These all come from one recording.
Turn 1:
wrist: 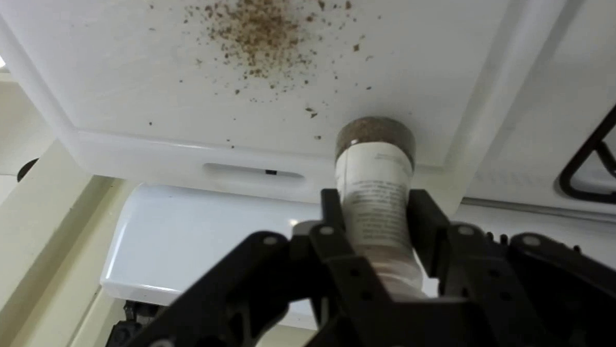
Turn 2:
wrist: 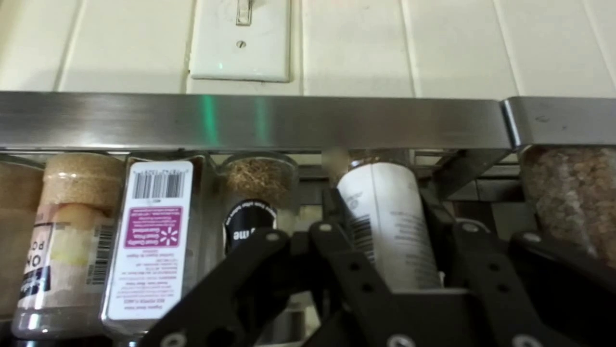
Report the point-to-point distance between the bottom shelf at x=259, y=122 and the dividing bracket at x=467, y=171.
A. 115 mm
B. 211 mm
A
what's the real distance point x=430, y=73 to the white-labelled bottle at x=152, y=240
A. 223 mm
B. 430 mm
A
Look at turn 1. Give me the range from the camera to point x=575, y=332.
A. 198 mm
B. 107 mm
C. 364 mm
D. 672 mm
B
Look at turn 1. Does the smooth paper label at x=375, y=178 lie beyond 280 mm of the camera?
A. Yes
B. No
B
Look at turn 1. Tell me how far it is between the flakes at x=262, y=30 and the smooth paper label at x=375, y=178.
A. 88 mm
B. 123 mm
A
